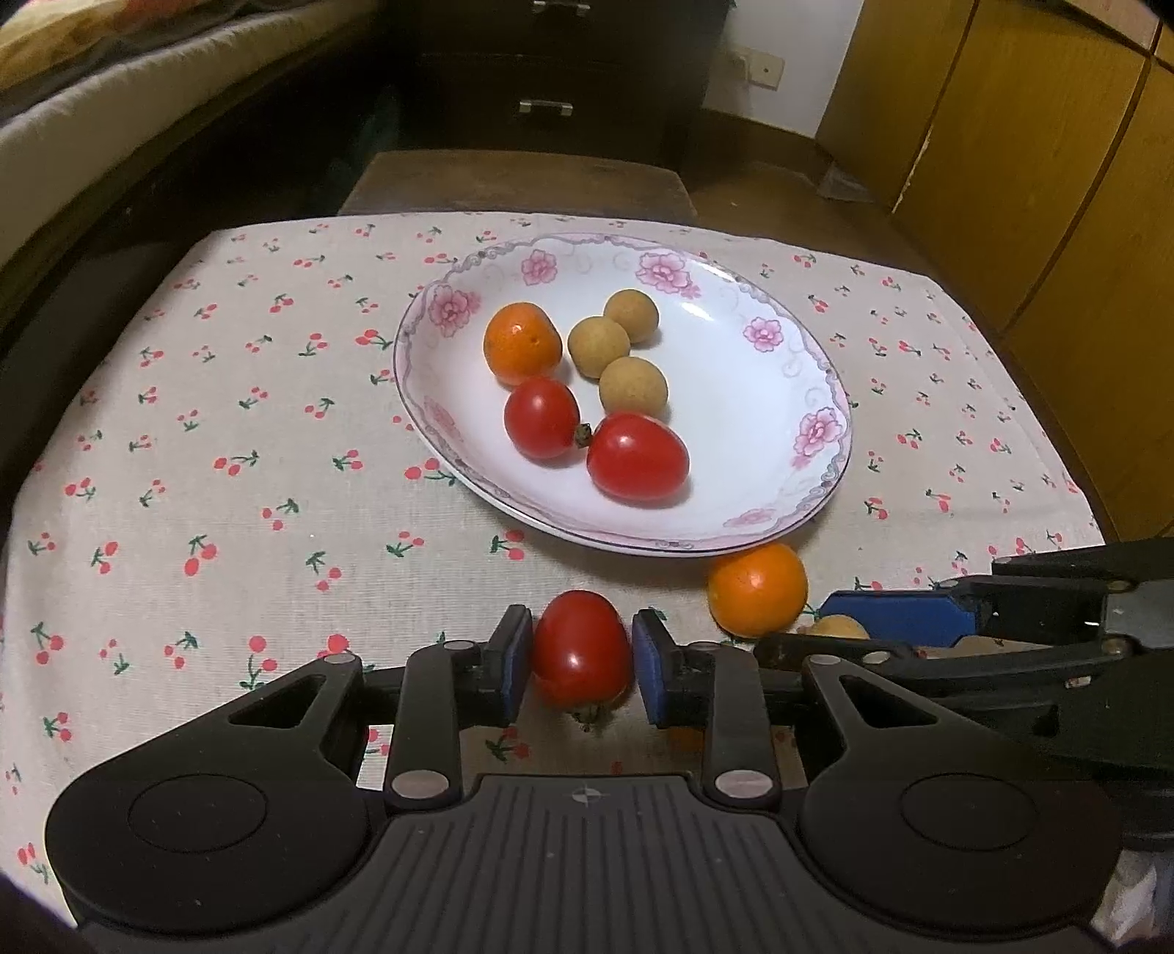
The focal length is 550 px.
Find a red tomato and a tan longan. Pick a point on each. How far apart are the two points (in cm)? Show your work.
Red tomato: at (637, 459), depth ≈ 18.3 cm
Tan longan: at (596, 343), depth ≈ 21.9 cm
Gap in the image plane ≈ 5.2 cm
Depth gap = 21.9 − 18.3 = 3.6 cm
Total distance = √(gap in the image plane² + depth gap²) = √(5.2² + 3.6²) = 6.3 cm
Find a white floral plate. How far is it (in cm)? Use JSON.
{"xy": [756, 395], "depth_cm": 24.4}
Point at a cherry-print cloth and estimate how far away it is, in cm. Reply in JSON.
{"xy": [234, 508], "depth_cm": 17.5}
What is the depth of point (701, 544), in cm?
16.2
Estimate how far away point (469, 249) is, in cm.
29.7
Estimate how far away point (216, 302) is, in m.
0.243
